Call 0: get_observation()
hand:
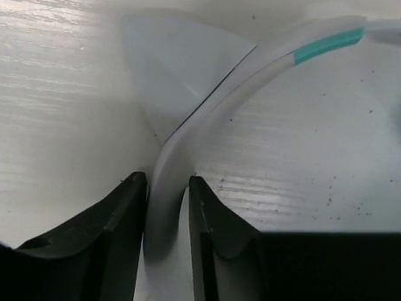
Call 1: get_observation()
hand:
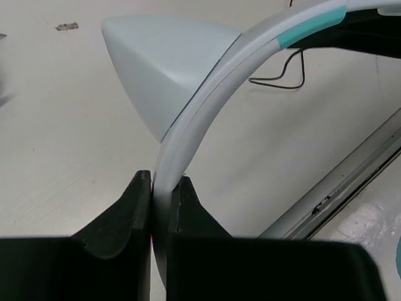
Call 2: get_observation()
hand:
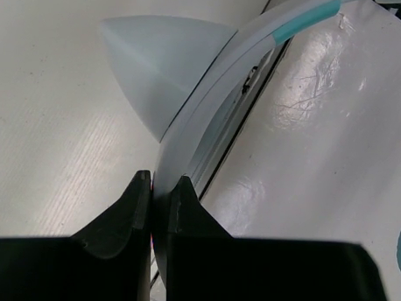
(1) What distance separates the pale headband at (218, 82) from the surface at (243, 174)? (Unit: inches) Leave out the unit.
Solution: 10.9
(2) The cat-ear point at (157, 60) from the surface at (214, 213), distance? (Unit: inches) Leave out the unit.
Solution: 11.1
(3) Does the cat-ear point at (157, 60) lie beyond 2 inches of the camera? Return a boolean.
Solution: True
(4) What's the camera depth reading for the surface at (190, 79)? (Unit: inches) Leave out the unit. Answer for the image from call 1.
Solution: 4.5
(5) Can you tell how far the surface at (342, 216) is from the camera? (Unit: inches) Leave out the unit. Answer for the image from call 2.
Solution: 15.8
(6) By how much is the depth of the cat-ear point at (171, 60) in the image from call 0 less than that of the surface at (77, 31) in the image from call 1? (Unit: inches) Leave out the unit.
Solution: 13.1
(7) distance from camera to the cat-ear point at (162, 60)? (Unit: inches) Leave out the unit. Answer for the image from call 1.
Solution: 4.6
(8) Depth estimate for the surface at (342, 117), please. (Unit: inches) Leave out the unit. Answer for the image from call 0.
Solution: 6.3
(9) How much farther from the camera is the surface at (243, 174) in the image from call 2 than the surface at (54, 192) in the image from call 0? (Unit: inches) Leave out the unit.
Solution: 9.3
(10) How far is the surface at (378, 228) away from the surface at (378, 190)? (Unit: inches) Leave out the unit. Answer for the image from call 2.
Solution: 1.8
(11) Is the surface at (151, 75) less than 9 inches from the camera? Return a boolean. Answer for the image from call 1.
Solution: True
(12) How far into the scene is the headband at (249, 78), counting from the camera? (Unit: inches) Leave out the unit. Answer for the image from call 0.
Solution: 5.5
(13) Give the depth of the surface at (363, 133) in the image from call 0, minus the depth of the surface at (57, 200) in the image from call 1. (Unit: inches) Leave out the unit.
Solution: -9.8
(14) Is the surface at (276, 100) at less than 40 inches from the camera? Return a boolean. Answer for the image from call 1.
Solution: True
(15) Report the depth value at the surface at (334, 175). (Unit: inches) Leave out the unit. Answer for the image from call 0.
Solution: 6.7
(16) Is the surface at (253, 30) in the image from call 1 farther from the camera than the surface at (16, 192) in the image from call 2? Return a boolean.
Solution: False
